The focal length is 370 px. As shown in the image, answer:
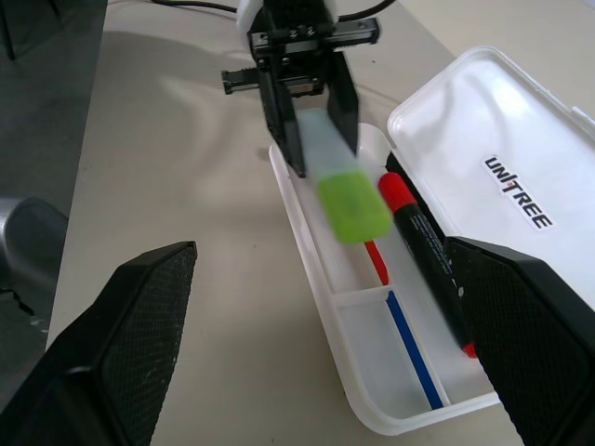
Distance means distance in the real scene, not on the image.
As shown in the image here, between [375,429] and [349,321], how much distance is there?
0.055 metres

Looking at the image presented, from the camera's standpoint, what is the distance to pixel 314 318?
0.666ft

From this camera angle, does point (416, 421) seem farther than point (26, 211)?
No

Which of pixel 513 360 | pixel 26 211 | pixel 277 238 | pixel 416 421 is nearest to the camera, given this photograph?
pixel 513 360

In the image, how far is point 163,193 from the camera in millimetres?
250

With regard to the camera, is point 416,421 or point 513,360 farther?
point 416,421

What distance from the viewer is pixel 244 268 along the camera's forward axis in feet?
0.714

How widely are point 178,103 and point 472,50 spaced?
236 millimetres

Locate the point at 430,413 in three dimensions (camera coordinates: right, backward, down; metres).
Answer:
(0.064, -0.168, 0.088)

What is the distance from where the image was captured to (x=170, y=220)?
0.772 feet

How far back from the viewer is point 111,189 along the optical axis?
0.814 ft

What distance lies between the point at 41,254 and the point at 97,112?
14.2 cm

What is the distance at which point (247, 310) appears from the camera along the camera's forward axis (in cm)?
20.0

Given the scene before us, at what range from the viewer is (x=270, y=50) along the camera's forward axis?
21.3cm

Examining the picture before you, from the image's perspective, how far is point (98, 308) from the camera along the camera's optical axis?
63 millimetres

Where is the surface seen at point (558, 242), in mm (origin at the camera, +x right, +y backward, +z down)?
(151, -207, 11)

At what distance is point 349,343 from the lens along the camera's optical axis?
0.194 metres

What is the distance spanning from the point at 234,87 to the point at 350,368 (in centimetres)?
18.9

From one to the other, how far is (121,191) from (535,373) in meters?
0.248

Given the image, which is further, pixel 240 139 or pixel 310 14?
pixel 240 139

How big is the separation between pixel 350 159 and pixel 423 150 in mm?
80

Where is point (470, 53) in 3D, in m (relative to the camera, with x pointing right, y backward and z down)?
(0.126, -0.257, -0.121)

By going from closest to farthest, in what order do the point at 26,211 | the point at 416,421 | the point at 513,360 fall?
the point at 513,360
the point at 416,421
the point at 26,211
